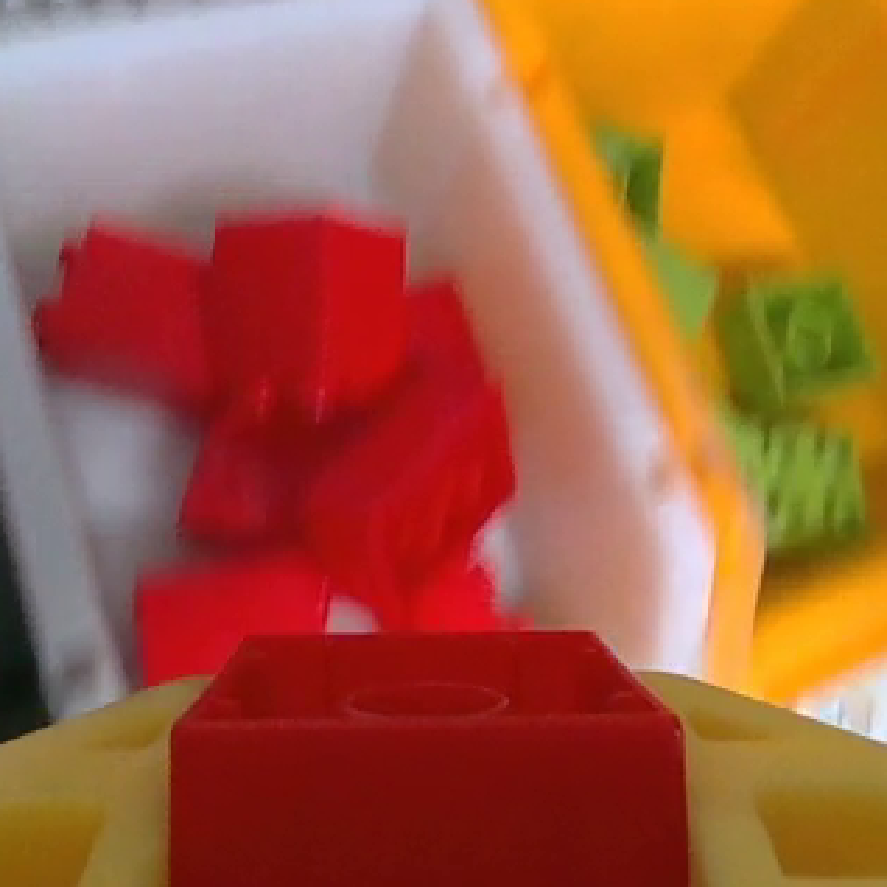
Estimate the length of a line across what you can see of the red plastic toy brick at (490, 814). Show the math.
Real size ~ 3.0 cm
Endpoints: (169, 814), (686, 814)
Size in pixels = 686 - 169 = 517 px
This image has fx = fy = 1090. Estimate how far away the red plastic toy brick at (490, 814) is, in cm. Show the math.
Depth = focal length * real size / size in pixels = 1090 * 3.0 / 517 = 6.3 cm
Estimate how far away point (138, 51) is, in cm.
22.2
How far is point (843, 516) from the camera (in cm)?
27.5
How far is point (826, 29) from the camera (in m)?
0.295
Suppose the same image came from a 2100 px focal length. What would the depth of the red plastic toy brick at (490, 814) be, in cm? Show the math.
Depth = focal length * real size / size in pixels = 2100 * 3.0 / 517 = 12.2 cm
